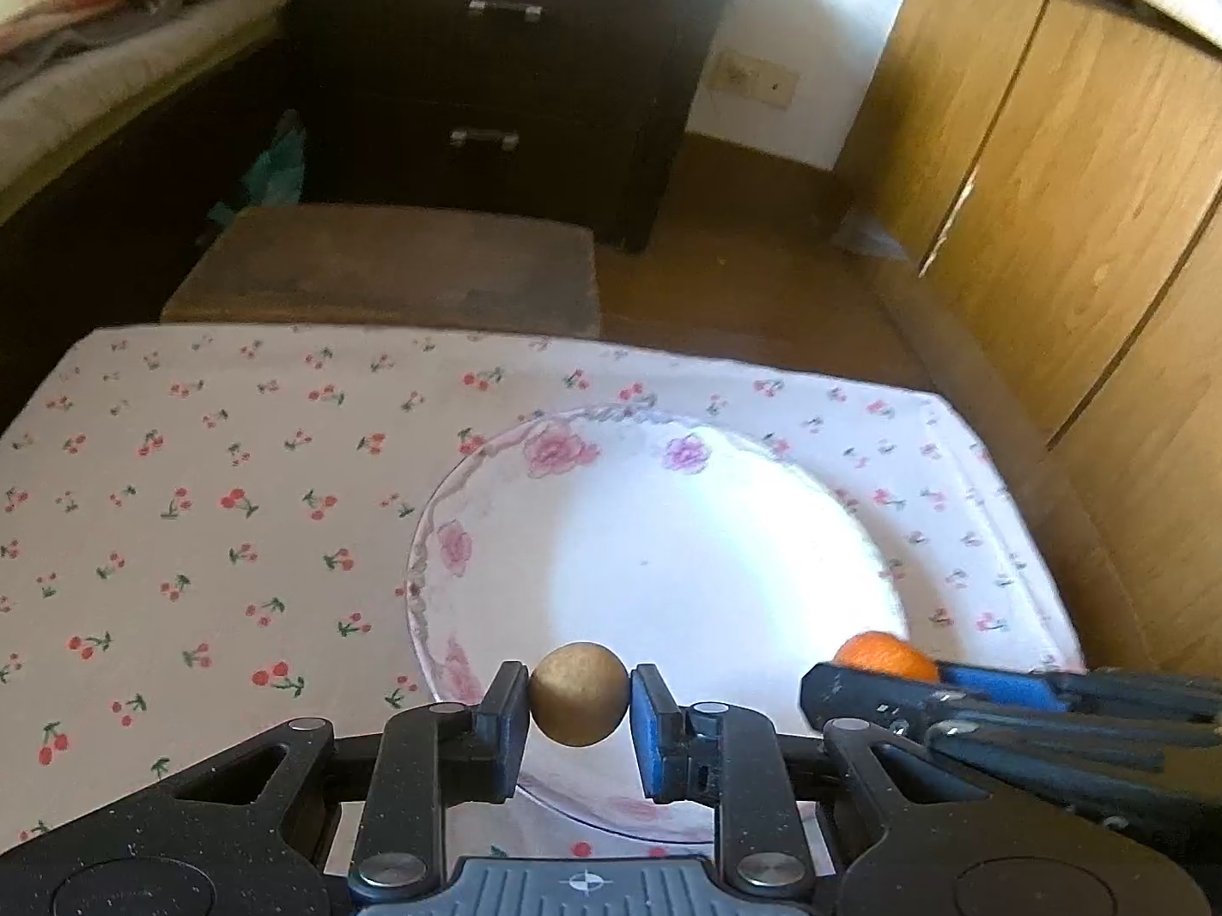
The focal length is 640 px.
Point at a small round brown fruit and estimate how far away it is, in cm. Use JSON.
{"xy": [577, 694], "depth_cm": 13.9}
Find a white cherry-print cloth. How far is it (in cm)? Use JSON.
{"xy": [159, 501], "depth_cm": 23.8}
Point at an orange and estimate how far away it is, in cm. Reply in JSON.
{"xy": [884, 653], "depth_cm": 15.8}
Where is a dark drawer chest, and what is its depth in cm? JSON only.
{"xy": [502, 81], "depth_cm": 70.6}
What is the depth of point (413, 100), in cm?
71.2
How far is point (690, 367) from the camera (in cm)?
35.5
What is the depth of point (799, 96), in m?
1.053
